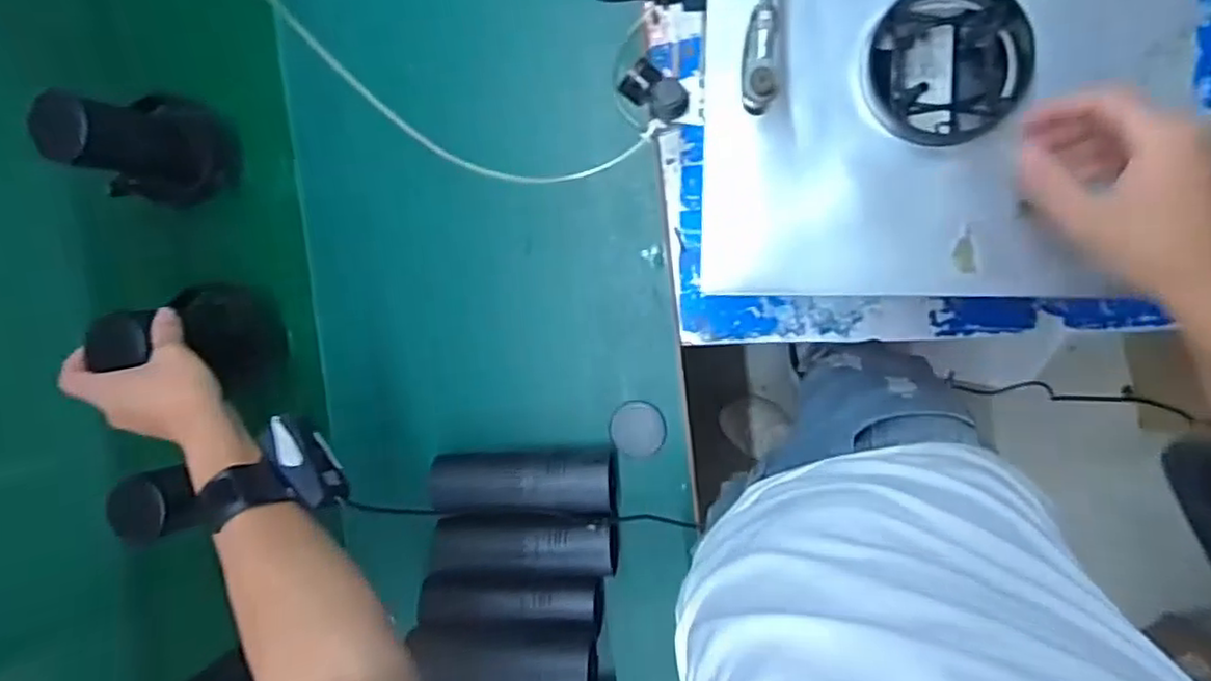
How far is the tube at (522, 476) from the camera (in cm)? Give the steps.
Edges: (428, 480), (615, 480)
Physical span ~ 17.2 cm
Apparent span = 615 - 428 = 187 px
Focal length ~ 710 px
Depth = focal length * physical span / apparent span = 710 * 17.2 / 187 = 65.3 cm
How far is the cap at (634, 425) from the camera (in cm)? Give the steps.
Edges: (609, 429), (666, 429)
Physical span ~ 5.4 cm
Apparent span = 666 - 609 = 57 px
Depth = focal length * physical span / apparent span = 710 * 5.4 / 57 = 67.3 cm
